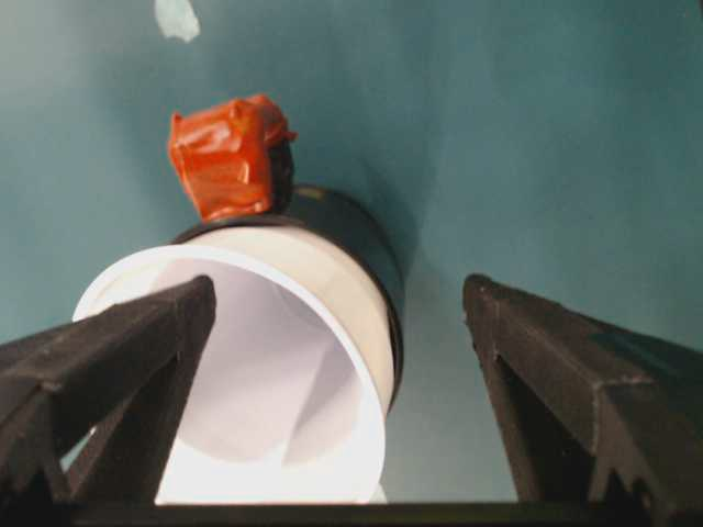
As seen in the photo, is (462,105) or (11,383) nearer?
(11,383)

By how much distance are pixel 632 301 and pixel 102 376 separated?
0.199 metres

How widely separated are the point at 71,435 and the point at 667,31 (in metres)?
0.206

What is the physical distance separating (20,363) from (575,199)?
0.620ft

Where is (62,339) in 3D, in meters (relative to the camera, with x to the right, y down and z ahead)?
(-0.035, 0.005, 0.079)

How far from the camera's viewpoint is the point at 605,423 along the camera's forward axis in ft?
0.219

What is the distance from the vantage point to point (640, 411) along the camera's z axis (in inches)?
2.54

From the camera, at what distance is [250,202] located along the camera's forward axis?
0.152 m

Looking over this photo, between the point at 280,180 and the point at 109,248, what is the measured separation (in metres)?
0.103

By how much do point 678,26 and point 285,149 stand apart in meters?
0.129

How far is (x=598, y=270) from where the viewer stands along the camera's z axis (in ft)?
0.756

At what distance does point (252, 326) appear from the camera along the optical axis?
22.1cm

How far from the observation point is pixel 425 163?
22.2cm

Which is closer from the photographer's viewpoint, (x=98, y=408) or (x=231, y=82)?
(x=98, y=408)

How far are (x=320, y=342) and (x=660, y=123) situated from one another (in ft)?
0.425

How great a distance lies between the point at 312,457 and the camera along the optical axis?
18.9cm

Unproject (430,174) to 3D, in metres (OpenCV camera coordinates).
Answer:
(0.021, -0.039, 0.223)

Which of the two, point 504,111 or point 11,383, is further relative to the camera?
point 504,111

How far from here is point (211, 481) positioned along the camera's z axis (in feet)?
0.600

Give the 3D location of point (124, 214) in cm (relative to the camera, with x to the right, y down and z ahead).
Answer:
(-8.2, -2.8, 23.3)

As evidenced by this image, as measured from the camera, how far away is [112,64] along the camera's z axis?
21.7 cm
